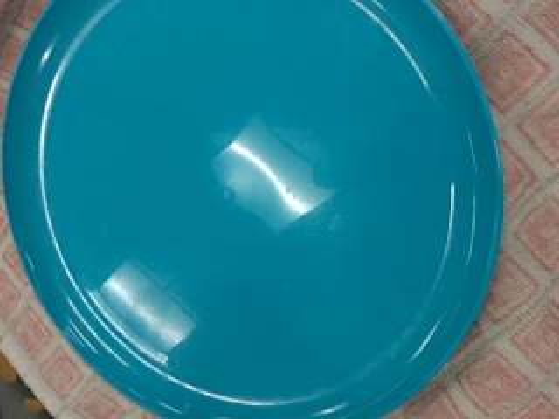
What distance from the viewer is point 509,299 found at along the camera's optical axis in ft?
0.527

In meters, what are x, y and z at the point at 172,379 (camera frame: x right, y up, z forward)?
(-0.044, -0.064, 0.201)

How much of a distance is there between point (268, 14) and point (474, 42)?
0.063 metres

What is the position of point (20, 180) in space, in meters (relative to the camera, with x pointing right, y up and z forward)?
(-0.102, 0.011, 0.205)

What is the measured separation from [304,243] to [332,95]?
0.160 ft

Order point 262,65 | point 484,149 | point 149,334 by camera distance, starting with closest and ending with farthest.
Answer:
point 484,149 < point 262,65 < point 149,334

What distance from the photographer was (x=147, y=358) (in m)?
0.204

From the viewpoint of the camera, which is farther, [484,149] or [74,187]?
[74,187]

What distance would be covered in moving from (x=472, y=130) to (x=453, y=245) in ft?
0.113

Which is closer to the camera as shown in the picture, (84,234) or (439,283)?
(439,283)

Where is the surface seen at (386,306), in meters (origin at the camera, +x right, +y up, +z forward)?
(0.031, -0.031, 0.170)

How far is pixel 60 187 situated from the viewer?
0.205 m

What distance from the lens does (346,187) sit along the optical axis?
16.9 centimetres

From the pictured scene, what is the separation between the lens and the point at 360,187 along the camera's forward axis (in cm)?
16.8

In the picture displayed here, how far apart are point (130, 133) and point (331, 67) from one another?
77mm

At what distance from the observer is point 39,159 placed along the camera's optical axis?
0.204 metres

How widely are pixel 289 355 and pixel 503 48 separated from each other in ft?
0.388

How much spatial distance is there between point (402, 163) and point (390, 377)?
0.069 meters

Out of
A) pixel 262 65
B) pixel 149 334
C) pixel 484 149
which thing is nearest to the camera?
pixel 484 149

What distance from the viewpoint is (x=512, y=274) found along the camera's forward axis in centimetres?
16.0

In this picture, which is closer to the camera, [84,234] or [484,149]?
[484,149]

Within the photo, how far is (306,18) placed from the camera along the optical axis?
165mm

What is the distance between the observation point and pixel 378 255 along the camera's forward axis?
0.169 m
